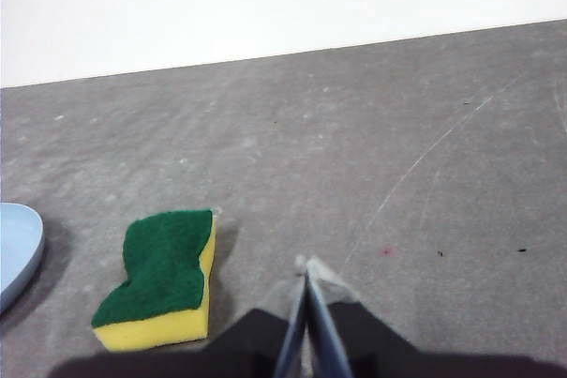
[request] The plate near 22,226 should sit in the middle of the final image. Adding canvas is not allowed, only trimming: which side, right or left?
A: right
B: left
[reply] A: right
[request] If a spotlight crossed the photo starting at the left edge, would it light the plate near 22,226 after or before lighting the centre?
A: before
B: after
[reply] A: before
